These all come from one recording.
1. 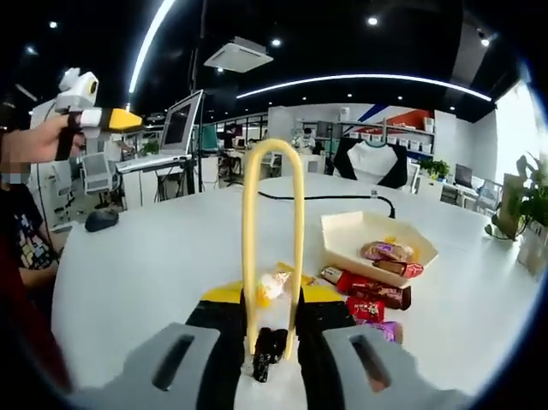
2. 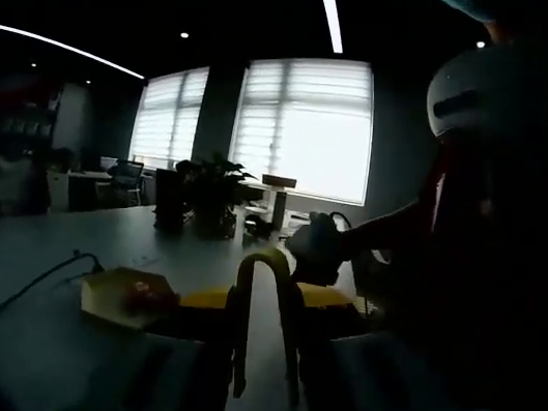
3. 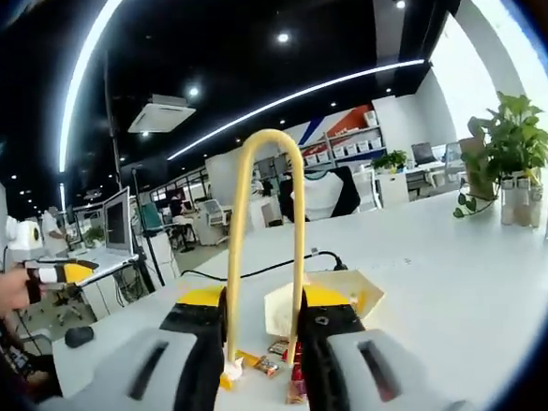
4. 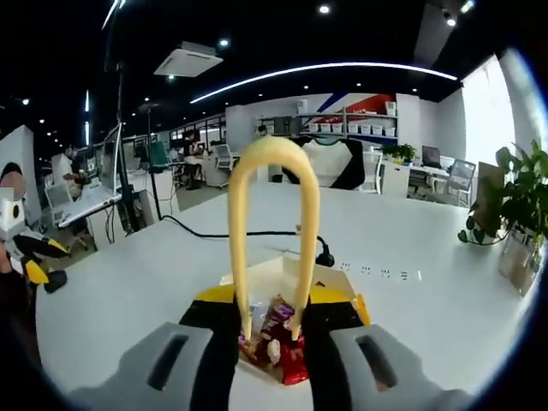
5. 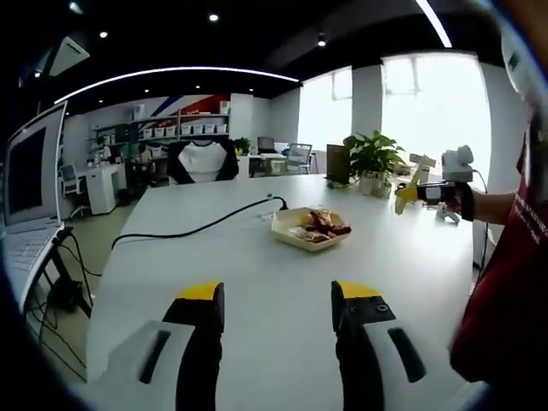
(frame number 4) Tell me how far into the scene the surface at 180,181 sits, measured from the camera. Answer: 416.4 centimetres.
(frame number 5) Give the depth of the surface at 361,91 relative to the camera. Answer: 232.0 centimetres.
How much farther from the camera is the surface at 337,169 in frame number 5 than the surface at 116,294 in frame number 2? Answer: 80.5 centimetres.
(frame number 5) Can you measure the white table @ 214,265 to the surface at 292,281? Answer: 15.3 centimetres.
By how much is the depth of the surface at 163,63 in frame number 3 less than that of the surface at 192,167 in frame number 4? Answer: 217.6 centimetres.
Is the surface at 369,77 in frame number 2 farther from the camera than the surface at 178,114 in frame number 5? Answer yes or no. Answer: No.
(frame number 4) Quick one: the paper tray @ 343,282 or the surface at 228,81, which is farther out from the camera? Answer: The surface at 228,81.
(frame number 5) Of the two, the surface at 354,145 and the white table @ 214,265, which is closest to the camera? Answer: The white table @ 214,265.
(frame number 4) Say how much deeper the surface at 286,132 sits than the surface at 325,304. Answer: 338.8 centimetres.
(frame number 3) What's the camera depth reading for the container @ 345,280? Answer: 35.8 centimetres.
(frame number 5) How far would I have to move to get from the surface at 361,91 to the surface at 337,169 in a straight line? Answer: 220.8 centimetres.
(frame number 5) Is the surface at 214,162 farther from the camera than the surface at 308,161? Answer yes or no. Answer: No.
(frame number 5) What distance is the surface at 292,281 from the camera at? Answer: 29.8 centimetres.
